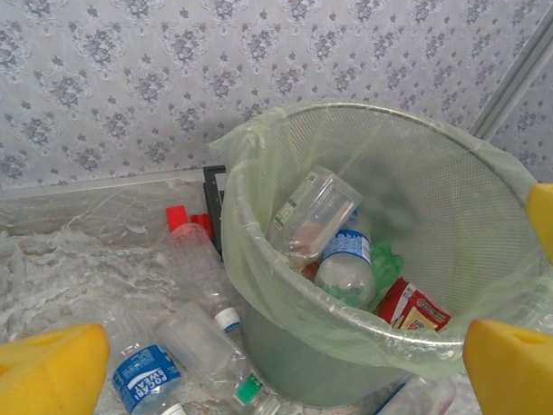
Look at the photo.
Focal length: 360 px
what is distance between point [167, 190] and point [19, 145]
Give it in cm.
~23.4 centimeters
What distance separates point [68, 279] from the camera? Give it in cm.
~50.2 centimeters
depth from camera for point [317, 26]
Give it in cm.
~57.0 centimeters
